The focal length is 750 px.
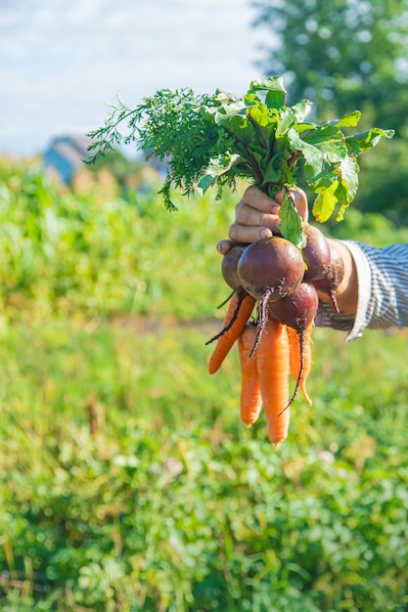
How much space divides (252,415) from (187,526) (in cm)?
107

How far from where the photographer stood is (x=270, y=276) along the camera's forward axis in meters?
1.71

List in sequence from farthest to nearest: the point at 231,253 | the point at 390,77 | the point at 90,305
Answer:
the point at 390,77, the point at 90,305, the point at 231,253

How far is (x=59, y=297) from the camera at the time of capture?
26.6 feet

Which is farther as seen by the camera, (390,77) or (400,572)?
(390,77)

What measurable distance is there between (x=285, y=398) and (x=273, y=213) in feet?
1.89

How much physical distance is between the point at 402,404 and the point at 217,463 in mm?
1519

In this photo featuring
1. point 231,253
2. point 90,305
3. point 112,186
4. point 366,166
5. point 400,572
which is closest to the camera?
point 231,253

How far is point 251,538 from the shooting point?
3.18 metres

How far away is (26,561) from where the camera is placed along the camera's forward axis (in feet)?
9.97

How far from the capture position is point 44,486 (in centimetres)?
341

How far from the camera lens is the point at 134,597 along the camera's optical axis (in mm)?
2887

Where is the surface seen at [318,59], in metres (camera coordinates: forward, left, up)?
(30.55, -4.64, 10.01)

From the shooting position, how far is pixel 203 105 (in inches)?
68.9

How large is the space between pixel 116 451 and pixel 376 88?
2740 centimetres

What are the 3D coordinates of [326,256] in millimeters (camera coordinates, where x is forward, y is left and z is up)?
(1904, -309, 125)

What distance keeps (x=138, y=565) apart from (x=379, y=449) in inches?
56.4

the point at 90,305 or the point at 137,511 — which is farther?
the point at 90,305

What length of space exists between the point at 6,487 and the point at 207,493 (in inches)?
38.8

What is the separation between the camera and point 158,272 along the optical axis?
9.16 metres

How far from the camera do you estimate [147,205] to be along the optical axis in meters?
9.79

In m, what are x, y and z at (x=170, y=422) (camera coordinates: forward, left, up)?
(4.25, 0.19, -0.66)

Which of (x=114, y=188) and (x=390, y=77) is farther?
(x=390, y=77)
